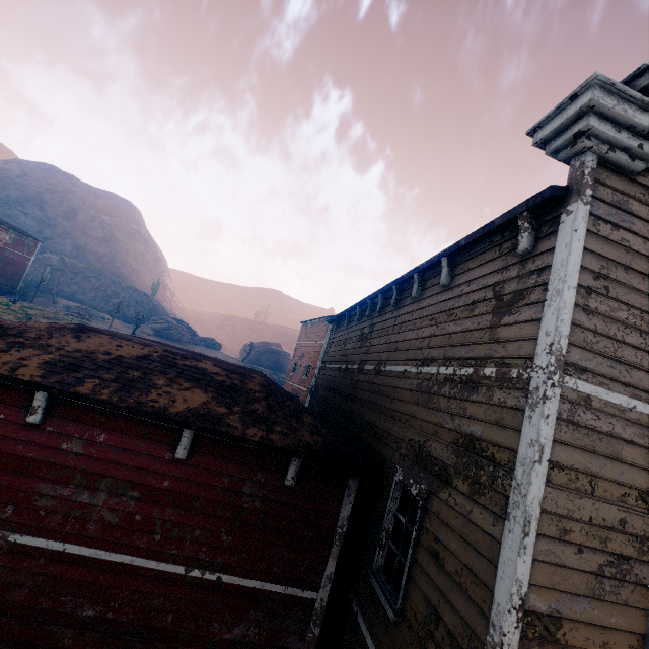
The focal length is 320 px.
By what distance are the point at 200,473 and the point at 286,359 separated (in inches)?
2266

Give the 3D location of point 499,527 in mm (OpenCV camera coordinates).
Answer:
(1722, 2002, 3195)

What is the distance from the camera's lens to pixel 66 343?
5.92 m

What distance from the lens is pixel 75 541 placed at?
4.71 meters

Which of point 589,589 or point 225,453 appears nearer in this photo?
point 589,589

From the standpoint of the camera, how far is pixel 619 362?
11.3 feet

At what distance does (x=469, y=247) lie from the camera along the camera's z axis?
5.39m

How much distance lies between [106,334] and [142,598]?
4.75 metres

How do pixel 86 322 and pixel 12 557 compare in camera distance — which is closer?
pixel 12 557

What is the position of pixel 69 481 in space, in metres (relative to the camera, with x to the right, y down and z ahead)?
(-3.75, 2.31, 4.78)

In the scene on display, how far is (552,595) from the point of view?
9.75 feet

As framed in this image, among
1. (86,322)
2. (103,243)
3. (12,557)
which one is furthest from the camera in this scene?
(103,243)

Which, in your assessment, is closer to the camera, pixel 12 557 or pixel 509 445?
pixel 509 445

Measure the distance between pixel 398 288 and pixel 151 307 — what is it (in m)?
61.9

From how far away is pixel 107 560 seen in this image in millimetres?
4766

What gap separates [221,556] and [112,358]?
388cm

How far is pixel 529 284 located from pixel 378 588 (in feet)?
15.2

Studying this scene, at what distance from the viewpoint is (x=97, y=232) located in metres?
66.6

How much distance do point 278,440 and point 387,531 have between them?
224cm

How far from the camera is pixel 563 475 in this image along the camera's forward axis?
3145mm

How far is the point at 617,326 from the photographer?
11.4 ft

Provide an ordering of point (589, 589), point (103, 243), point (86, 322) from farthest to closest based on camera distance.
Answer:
point (103, 243), point (86, 322), point (589, 589)

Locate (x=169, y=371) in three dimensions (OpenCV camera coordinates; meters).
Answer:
(-2.98, 0.91, 6.25)
